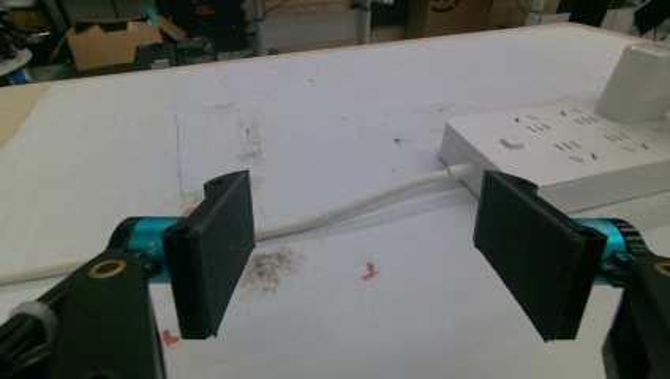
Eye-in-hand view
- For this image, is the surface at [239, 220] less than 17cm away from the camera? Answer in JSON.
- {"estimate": true}
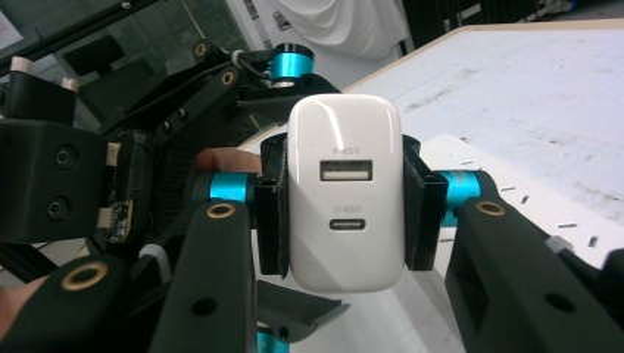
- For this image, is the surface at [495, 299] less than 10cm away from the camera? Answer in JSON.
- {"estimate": true}
